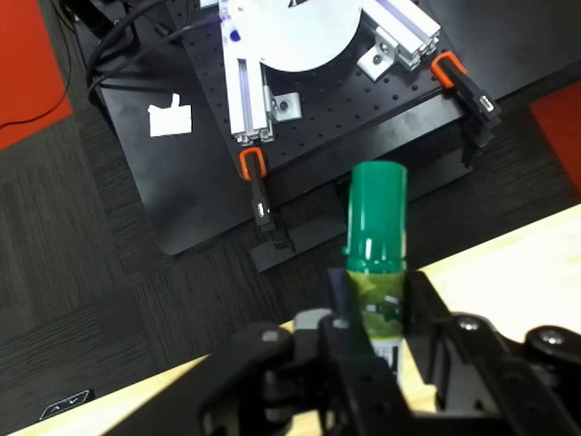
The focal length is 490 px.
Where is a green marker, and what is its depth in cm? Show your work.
Pixel: (375, 250)
Opposite edges: (347, 270), (405, 271)
Size in pixels = √((405 − 347)² + (271 − 270)²) = 58 px
Physical size ≈ 1.9 cm
Distance from the camera = focal length × physical size / size in pixels = 490 × 1.9 / 58 = 16.1 cm
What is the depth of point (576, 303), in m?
0.388
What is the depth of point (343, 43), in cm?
59.4
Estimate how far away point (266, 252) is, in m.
1.294
